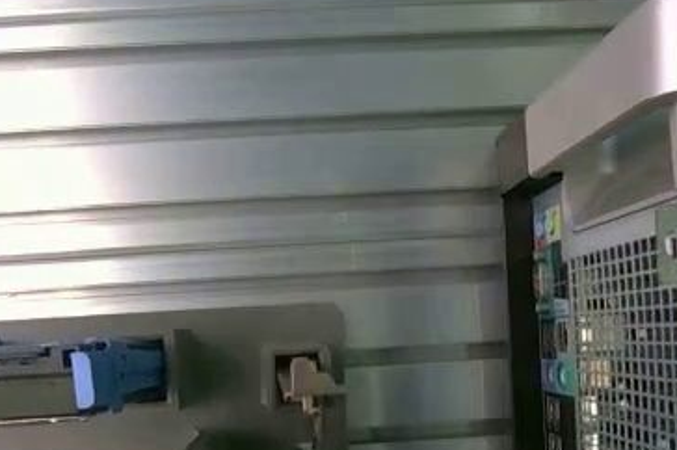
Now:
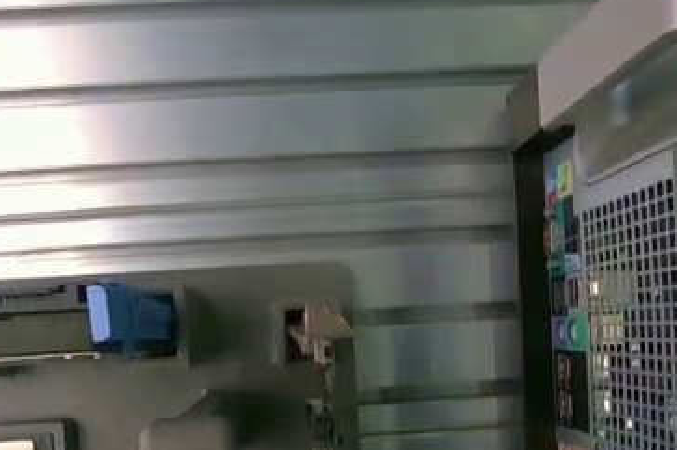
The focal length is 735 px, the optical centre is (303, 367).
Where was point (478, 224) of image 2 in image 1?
[469, 264]
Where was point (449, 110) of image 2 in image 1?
[439, 151]
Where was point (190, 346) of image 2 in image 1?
[180, 390]
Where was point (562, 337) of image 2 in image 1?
[551, 380]
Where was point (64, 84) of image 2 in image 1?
[61, 126]
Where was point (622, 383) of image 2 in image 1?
[609, 433]
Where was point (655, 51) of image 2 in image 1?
[638, 113]
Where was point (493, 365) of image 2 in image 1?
[484, 404]
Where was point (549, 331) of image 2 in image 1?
[539, 373]
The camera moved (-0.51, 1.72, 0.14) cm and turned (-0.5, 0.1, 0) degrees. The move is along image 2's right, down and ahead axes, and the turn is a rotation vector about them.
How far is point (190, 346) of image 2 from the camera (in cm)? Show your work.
Match in image 1: (180, 390)
Lens distortion: small
Without the rotation = (180, 390) rotated by (0.5, -0.1, 0) degrees = (179, 384)
Disparity in y = 384 - 346 = 38 px
Pixels from centre = 384 - 367 = 17 px
Depth = (focal length * move down - pixels from centre * move ahead) / disparity = (735 * 1.72 - 17 * 0.14) / 38 = (1264.2 - 2.38) / 38 = 1261.82 / 38 = 33.2 cm
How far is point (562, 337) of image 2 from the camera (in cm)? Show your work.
Match in image 1: (551, 380)
Lens distortion: small
Without the rotation = (551, 380) rotated by (0.5, -0.1, 0) degrees = (550, 374)
Disparity in y = 374 - 337 = 37 px
Pixels from centre = 374 - 367 = 7 px
Depth = (focal length * move down - pixels from centre * move ahead) / disparity = (735 * 1.72 - 7 * 0.14) / 37 = (1264.2 - 0.98) / 37 = 1263.22 / 37 = 34.1 cm
